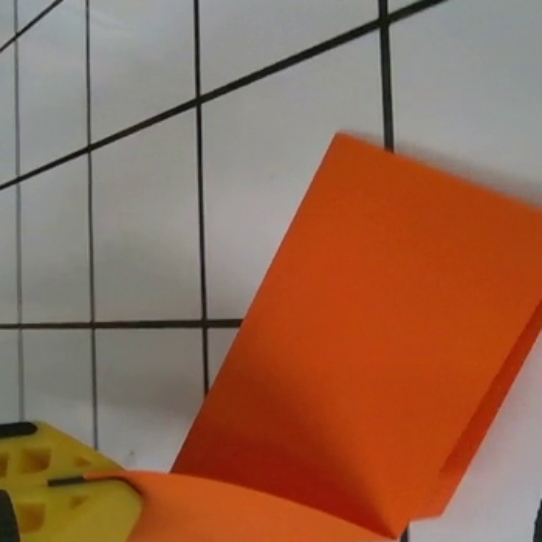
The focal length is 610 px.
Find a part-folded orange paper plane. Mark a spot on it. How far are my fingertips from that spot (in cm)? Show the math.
Where the fingertips would meet: at (276, 518), depth ~ 9.3 cm
Part-folded orange paper plane: at (412, 285), depth ~ 18.6 cm
Forward = object depth - fingertip depth = 18.6 - 9.3 = 9.3 cm
Right of the fingertips ~ 4.3 cm
Down from the fingertips ~ -3.7 cm
Straight-line distance = sqrt(forward**2 + right**2 + down**2) = sqrt(9.3**2 + 4.3**2 + (-3.7)**2) = 10.9 cm
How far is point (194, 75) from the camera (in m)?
0.277
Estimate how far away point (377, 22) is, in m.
0.205
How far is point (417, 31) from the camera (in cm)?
19.5
